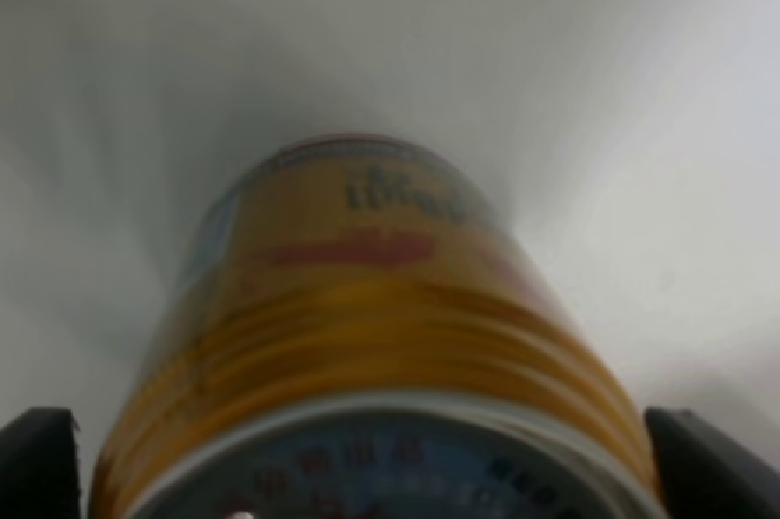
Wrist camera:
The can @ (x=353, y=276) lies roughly 4.1 centimetres from the fingertips.
